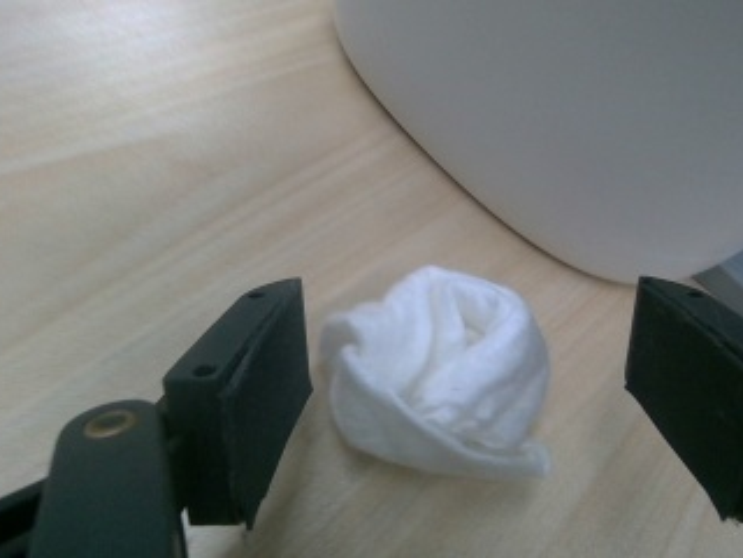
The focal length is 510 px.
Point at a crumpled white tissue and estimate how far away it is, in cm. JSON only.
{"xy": [439, 363], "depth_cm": 9.6}
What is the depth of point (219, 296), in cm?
13.0
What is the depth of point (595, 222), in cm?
14.4
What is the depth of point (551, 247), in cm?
15.8
